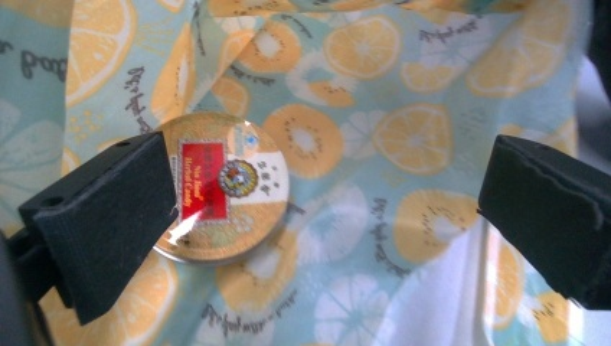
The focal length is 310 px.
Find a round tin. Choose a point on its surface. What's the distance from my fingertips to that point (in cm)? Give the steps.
Where the fingertips would meet: at (319, 159), depth ≈ 10.8 cm
Round tin: at (228, 163), depth ≈ 14.2 cm
Forward = object depth - fingertip depth = 14.2 - 10.8 = 3.4 cm
Right of the fingertips ≈ -4.0 cm
Down from the fingertips ≈ 0.0 cm
Total distance = √(forward² + right² + down²) = √(3.4² + (-4.0)² + 0.0²) = 5.2 cm
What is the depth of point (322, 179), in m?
0.17
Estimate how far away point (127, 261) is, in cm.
6.6
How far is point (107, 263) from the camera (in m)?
0.06
